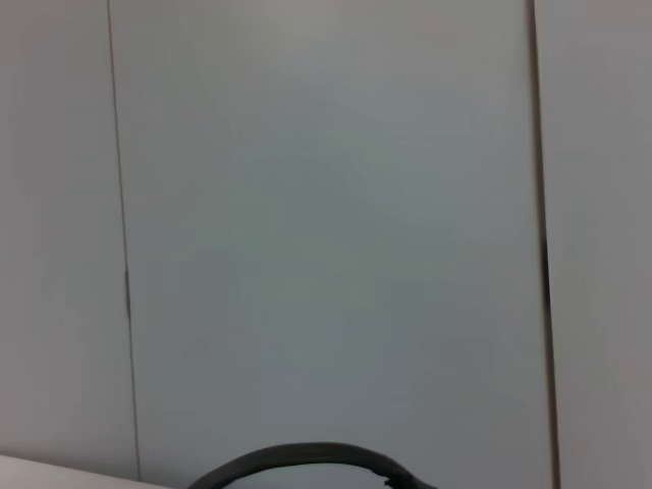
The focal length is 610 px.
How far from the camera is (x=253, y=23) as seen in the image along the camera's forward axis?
0.506m

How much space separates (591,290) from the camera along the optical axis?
39.1cm

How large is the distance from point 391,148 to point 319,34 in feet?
0.356

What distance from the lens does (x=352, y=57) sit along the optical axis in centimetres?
46.3

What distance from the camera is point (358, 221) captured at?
1.540 feet

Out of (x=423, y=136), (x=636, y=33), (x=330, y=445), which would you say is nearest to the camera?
(x=636, y=33)

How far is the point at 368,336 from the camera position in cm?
47.0

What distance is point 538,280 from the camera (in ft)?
1.336

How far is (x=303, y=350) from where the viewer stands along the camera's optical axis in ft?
1.642

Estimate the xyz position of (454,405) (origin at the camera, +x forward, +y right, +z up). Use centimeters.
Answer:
(44.0, 8.7, -11.4)

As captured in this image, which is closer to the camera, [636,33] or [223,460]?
[636,33]

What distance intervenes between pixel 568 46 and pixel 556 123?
4.8 cm

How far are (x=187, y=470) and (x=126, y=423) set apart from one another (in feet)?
0.267

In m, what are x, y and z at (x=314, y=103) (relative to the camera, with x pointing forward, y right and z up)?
(0.482, -0.014, 0.111)

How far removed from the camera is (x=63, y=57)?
61.0 centimetres

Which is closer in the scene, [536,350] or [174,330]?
[536,350]

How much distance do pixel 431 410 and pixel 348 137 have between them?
0.212 metres

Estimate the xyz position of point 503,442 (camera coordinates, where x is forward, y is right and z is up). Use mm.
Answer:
(424, 117, -134)

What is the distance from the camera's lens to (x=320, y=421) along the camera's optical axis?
49.6cm

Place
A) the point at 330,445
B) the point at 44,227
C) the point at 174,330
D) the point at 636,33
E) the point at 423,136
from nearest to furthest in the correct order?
the point at 636,33
the point at 423,136
the point at 330,445
the point at 174,330
the point at 44,227

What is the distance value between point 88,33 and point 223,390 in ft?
1.186

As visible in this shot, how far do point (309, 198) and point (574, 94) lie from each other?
205 mm
